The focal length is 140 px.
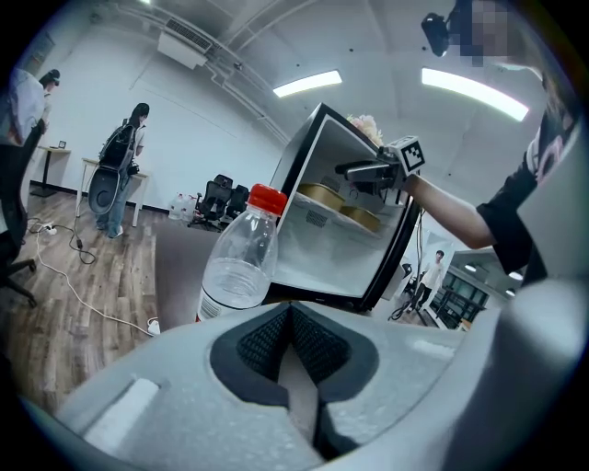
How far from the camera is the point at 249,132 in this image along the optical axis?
284.3cm

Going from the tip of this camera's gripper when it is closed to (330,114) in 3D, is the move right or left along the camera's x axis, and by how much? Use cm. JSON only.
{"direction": "right", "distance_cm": 8.6}

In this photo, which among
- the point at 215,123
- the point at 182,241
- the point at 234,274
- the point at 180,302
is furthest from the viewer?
the point at 215,123

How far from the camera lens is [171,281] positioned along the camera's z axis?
0.23 metres

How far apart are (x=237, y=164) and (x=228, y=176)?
1.193 feet

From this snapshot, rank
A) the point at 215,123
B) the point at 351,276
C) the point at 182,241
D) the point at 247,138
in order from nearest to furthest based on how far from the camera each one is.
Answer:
the point at 182,241
the point at 351,276
the point at 215,123
the point at 247,138

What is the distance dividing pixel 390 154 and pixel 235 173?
340.0 cm

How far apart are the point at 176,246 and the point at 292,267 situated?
1.233ft

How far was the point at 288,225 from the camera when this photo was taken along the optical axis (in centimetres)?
52.0

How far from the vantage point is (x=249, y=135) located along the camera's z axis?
2883mm

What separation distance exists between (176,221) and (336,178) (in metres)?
3.13

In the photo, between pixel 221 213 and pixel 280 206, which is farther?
pixel 221 213

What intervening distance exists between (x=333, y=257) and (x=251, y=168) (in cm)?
334.3

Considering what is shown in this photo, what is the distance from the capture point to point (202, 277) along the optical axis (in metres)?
0.29

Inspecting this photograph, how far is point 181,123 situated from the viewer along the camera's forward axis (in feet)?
5.96

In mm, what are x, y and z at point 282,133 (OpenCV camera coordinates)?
(-213, -2505, 3052)

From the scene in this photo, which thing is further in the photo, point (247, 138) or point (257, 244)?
point (247, 138)

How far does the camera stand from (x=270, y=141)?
10.577 feet

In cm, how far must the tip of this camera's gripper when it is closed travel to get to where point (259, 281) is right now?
3.8

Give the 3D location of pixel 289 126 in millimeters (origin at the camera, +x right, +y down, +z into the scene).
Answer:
(-53, -2756, 3060)

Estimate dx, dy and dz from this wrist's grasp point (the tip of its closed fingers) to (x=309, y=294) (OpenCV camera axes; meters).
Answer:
(0.043, 0.120, 0.259)

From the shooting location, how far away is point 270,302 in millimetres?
317

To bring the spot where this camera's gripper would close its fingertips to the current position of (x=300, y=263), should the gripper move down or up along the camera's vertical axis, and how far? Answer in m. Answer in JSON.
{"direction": "down", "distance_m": 0.064}

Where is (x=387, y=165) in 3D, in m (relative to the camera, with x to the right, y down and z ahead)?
(0.201, -0.143, 0.239)

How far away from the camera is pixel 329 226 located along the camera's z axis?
0.58m

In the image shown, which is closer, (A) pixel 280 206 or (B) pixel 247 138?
(A) pixel 280 206

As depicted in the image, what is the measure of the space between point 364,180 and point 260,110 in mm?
3703
